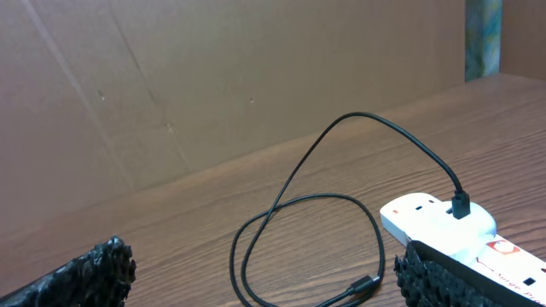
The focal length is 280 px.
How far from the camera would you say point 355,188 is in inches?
16.27

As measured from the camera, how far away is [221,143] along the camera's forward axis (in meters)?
0.633

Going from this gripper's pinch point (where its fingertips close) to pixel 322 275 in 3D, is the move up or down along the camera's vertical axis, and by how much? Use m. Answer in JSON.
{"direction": "down", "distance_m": 0.098}

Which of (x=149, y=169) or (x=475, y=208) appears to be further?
(x=149, y=169)

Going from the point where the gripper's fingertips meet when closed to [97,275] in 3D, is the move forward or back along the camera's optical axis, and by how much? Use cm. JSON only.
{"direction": "back", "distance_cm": 2.0}

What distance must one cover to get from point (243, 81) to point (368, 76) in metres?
0.272

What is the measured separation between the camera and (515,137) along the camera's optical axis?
0.400m

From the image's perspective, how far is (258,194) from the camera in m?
0.480

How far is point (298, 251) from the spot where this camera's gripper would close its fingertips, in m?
0.261

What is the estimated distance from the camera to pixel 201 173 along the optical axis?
0.630 metres

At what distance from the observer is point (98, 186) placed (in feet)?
2.130

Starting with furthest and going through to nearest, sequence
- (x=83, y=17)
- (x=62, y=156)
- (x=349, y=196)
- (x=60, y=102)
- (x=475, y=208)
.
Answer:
(x=62, y=156)
(x=60, y=102)
(x=83, y=17)
(x=349, y=196)
(x=475, y=208)

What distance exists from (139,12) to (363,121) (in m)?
0.503

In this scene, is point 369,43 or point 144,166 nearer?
point 369,43

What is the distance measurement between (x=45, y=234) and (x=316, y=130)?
0.647 metres

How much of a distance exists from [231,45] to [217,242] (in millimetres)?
380

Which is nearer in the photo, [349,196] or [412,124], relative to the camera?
[349,196]

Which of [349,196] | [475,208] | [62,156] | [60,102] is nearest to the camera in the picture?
[475,208]

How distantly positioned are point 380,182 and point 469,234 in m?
0.180

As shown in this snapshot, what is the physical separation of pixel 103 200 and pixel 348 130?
0.597 m

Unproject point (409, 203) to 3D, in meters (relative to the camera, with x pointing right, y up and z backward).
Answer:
(0.161, -0.059, -0.317)

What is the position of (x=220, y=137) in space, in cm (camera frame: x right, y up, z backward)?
(-11.3, 3.3, -62.8)

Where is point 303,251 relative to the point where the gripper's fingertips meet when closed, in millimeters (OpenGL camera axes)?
(40, -87, -241)

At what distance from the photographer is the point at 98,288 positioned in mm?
75

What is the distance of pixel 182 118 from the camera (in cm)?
60.5

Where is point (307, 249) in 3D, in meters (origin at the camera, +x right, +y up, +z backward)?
(0.045, -0.119, -0.337)

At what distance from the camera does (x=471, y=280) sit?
0.065 meters
